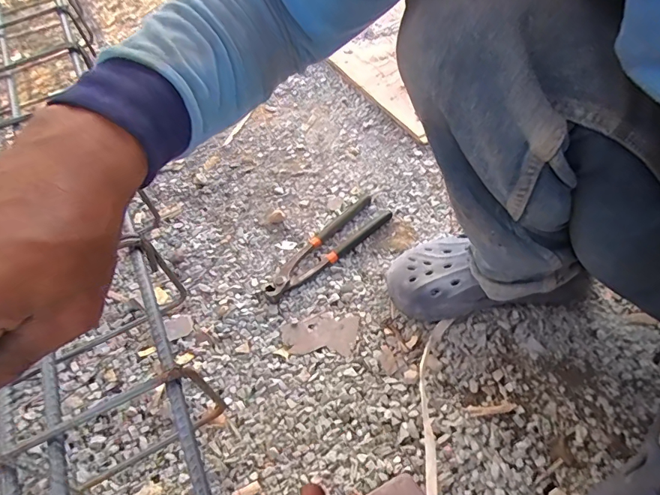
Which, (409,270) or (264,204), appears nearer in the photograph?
(409,270)

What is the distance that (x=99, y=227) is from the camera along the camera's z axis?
0.617ft

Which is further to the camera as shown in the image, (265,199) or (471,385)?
(265,199)

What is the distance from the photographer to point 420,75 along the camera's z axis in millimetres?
265

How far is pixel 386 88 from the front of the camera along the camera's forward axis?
78.5cm

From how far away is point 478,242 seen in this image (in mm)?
414

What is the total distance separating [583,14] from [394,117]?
564mm

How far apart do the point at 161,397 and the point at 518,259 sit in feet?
1.400

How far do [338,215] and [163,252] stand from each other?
0.872ft

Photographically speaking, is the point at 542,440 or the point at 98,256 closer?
the point at 98,256

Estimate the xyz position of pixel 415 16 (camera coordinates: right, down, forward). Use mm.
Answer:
(51, -137, 255)

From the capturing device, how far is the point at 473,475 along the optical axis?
17.38 inches

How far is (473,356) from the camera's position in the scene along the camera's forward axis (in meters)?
0.511

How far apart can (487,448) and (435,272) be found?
19.8 cm

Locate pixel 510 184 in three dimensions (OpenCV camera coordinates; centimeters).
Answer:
(12.6, -4.4, 30.1)

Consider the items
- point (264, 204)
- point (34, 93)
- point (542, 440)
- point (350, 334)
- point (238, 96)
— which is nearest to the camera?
point (238, 96)

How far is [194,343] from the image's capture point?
544 mm

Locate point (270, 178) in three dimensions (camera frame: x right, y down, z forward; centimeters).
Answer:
(-9.8, -11.3, 70.7)

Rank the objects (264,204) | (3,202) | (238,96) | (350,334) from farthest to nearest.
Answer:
1. (264,204)
2. (350,334)
3. (238,96)
4. (3,202)

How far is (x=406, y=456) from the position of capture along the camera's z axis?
0.459 m

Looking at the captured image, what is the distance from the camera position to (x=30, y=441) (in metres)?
0.280

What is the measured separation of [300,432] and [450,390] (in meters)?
0.178

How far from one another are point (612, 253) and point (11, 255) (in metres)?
0.398
